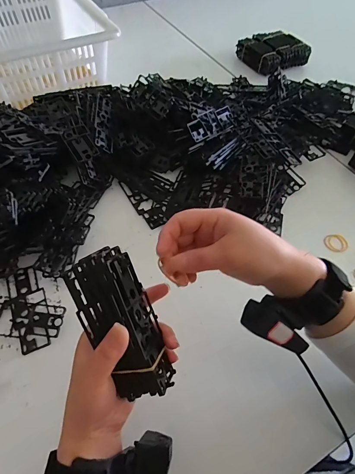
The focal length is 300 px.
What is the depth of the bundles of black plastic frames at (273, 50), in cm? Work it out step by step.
Opposite edges: (241, 60), (305, 43)
Real size ≈ 16.8 cm
Size in pixels = √((305 - 241)² + (60 - 43)²) = 66 px
Depth = focal length · real size / size in pixels = 300 · 16.8 / 66 = 76.4 cm
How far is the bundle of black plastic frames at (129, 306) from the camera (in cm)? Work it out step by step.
Opposite edges: (92, 253), (160, 396)
Real size ≈ 14.0 cm
Size in pixels = √((160 - 92)² + (396 - 253)²) = 158 px
Depth = focal length · real size / size in pixels = 300 · 14.0 / 158 = 26.6 cm
